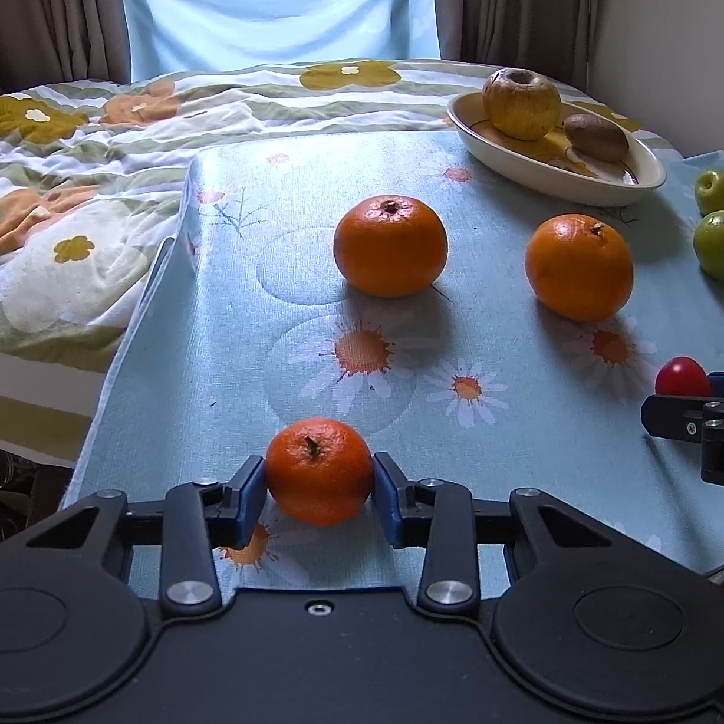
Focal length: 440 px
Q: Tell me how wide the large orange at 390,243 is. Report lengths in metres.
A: It's about 0.056 metres across.
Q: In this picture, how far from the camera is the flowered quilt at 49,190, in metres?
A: It's about 0.763 metres away.
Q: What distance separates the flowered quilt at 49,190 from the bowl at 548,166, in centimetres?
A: I'd say 93.4 centimetres.
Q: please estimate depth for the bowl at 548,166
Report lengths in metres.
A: I'd estimate 0.240 metres.
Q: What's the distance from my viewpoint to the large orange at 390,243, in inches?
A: 7.7 inches.
